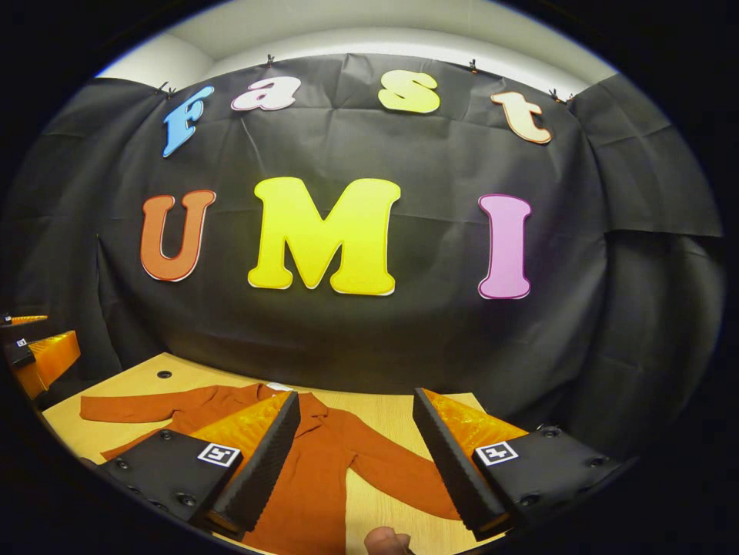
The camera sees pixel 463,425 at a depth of 0.094 metres.
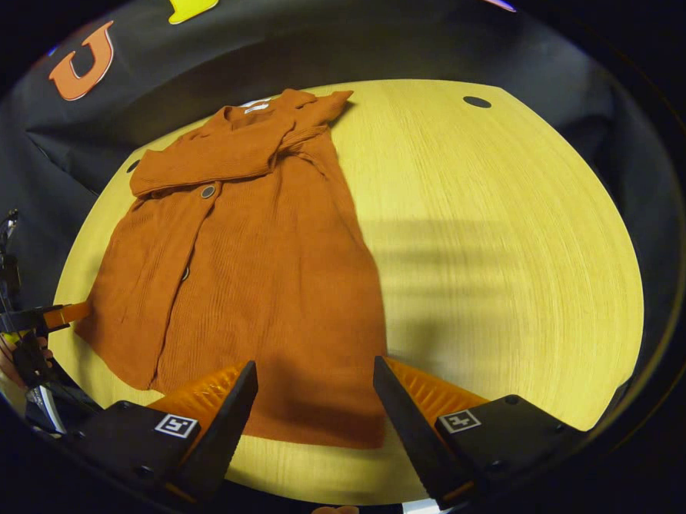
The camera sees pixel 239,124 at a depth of 0.406 metres.
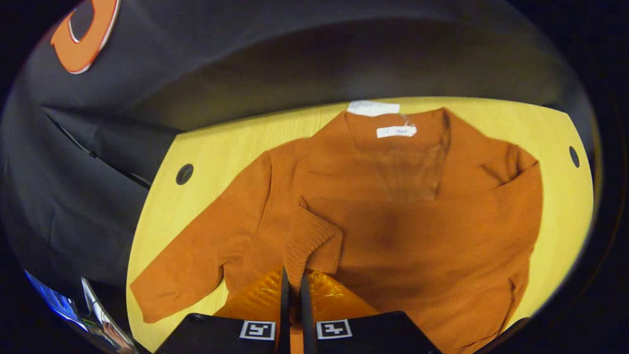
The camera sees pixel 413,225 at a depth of 0.203 metres.
